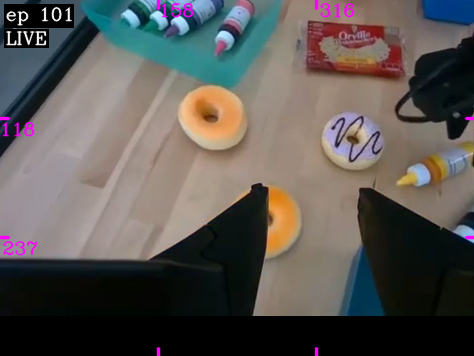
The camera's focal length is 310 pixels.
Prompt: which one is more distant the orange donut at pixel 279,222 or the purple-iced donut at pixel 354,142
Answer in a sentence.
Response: The purple-iced donut is the more distant one.

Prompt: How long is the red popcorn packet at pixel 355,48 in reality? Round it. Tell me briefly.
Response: 17 cm or so.

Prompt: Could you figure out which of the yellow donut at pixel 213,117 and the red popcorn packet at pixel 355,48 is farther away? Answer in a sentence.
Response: That would be the red popcorn packet.

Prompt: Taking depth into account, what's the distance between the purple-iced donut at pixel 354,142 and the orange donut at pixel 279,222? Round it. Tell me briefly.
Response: approx 15 cm

